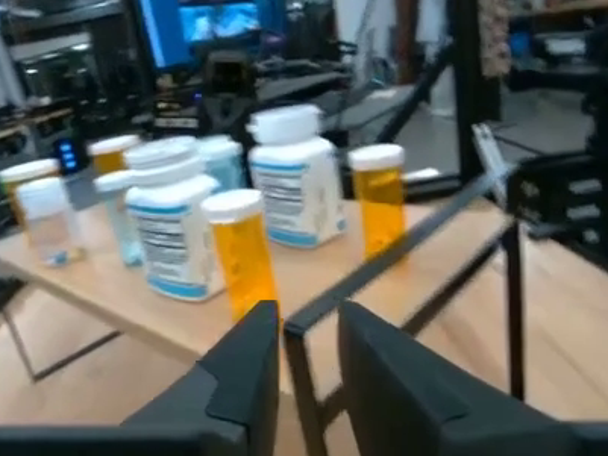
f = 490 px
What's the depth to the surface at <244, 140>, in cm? Roughly 57.3 cm.
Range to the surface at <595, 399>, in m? Approximately 0.356 m.
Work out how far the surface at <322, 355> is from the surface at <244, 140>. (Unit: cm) They're about 40.9 cm apart.
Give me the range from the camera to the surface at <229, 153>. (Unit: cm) Close to 35.1 cm.
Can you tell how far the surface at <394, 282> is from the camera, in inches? I'd estimate 10.2 in.
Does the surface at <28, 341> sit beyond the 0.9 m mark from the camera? no
